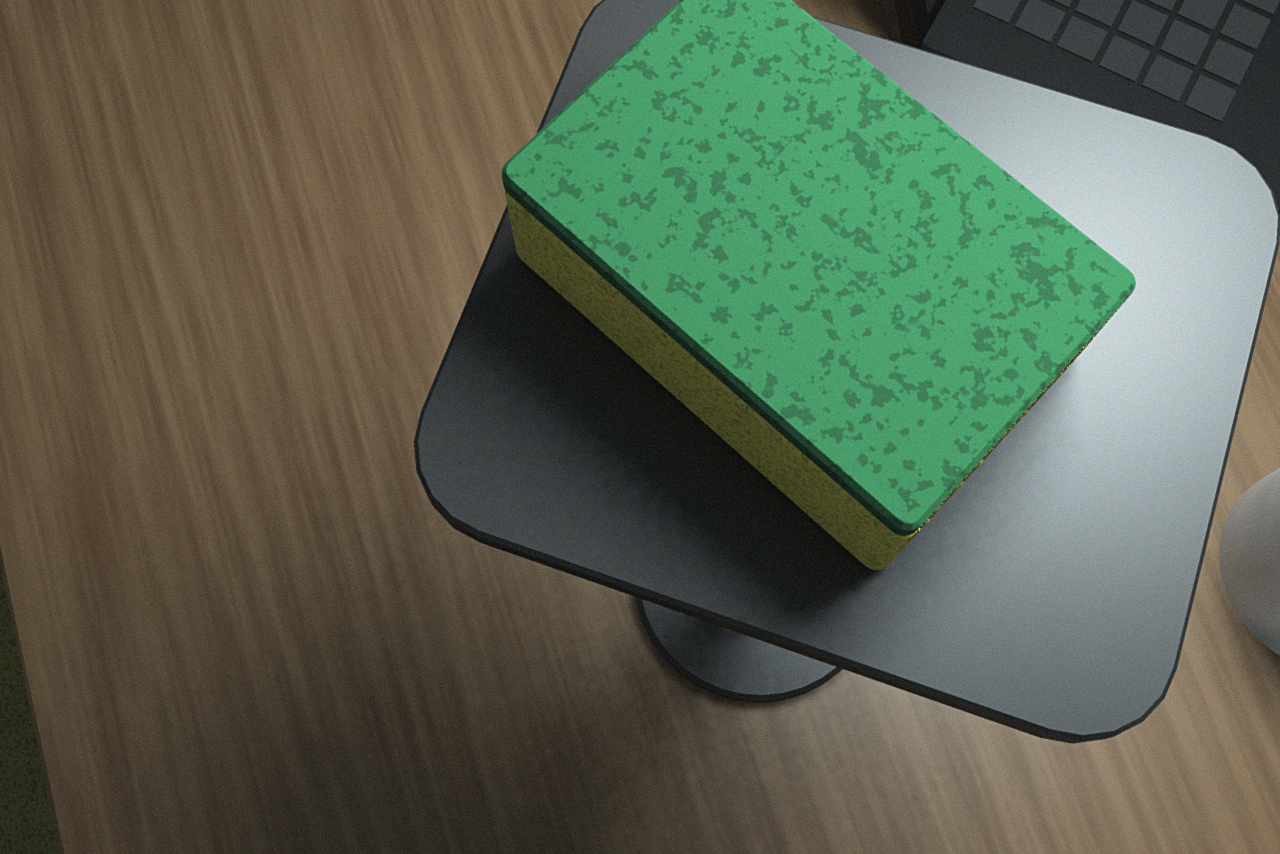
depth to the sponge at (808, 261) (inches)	10.1
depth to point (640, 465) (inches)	11.1
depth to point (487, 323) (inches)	11.5
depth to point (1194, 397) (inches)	11.3
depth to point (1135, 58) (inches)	23.5
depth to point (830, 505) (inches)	10.3
